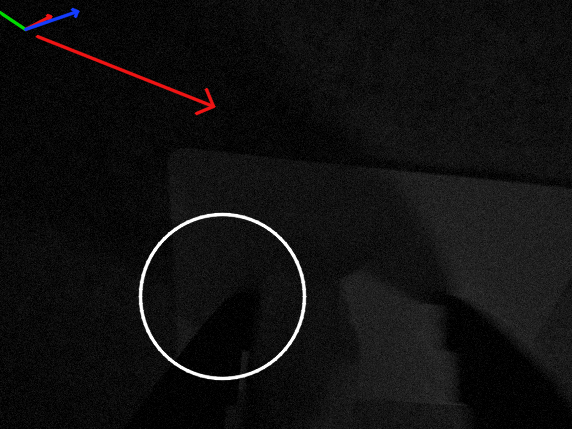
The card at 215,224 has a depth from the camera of 9.6 cm.
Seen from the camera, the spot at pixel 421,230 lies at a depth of 9.5 cm.
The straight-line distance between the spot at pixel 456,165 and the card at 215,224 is 10.3 cm.
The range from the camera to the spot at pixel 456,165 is 8.9 cm.
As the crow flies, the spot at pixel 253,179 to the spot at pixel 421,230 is 7.5 cm.
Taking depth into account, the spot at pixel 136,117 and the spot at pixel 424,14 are 10.8 cm apart.
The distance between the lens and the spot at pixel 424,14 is 7.2 cm.
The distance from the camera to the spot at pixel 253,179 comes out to 9.0 cm.
